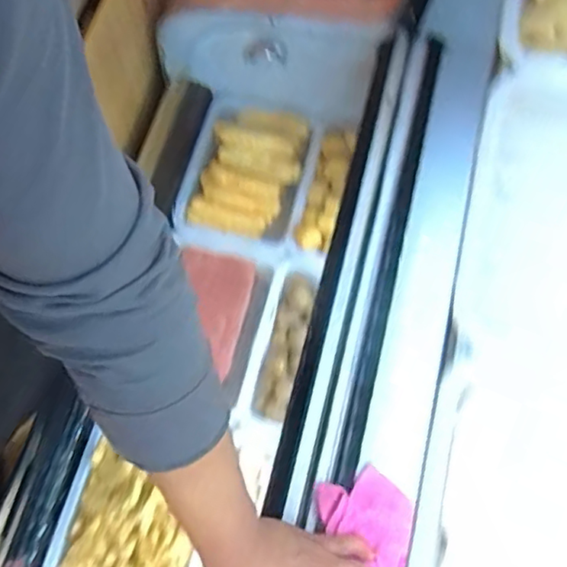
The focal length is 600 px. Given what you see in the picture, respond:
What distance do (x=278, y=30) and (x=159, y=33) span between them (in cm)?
21.9

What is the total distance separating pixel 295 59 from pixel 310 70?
1.07 inches

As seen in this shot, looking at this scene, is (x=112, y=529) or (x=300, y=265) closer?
(x=112, y=529)

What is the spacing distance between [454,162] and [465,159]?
1.7 cm

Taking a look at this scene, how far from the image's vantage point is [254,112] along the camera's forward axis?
964 mm

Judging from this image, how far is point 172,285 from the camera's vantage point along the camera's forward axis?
0.362m

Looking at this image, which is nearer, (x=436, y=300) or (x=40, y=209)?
(x=40, y=209)

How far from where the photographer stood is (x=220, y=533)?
0.453 m

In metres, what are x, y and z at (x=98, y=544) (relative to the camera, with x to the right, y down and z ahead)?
(-0.235, 0.325, 0.784)

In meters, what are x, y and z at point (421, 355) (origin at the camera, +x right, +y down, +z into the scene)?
(0.189, 0.097, 0.876)

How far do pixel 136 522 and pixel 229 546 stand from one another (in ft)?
1.216

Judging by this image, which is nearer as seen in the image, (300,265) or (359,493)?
(359,493)

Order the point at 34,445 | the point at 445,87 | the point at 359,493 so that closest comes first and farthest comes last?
1. the point at 359,493
2. the point at 445,87
3. the point at 34,445

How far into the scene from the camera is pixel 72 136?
0.854 feet

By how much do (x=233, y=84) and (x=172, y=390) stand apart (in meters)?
0.685

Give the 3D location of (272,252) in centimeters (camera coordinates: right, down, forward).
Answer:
(-1.8, -4.8, 89.7)

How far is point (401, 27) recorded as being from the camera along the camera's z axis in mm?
730

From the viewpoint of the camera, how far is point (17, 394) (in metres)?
0.666

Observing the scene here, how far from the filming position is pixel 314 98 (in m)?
0.893

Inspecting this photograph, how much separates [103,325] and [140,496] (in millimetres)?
500

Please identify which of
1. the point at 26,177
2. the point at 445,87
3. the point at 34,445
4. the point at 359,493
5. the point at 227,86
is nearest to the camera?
the point at 26,177

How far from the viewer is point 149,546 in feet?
2.546

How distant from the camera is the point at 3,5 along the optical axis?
0.200 m
